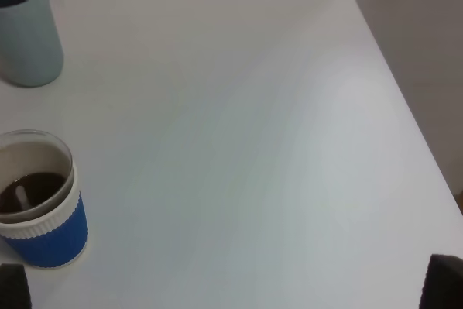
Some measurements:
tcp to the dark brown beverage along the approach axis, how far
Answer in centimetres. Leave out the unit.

22

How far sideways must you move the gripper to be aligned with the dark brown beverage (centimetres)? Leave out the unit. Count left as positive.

12

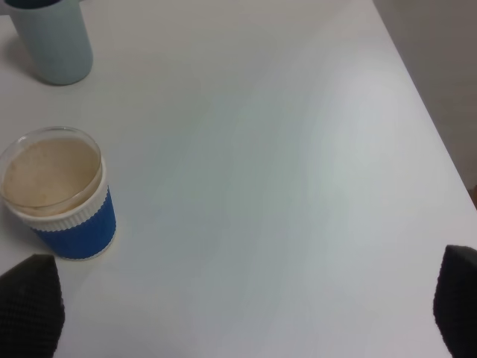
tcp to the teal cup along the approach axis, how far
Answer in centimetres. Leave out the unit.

37

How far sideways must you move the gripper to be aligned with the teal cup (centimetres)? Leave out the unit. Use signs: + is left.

17

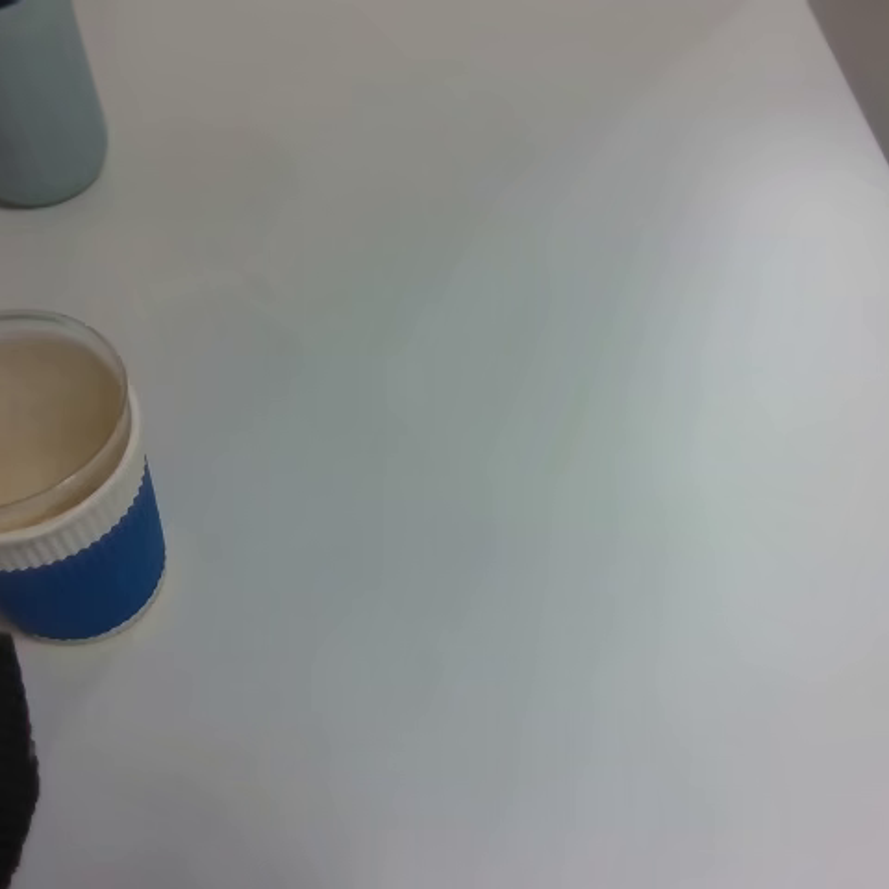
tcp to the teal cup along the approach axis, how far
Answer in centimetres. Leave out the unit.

37

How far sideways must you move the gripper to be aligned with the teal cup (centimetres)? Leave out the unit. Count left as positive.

17

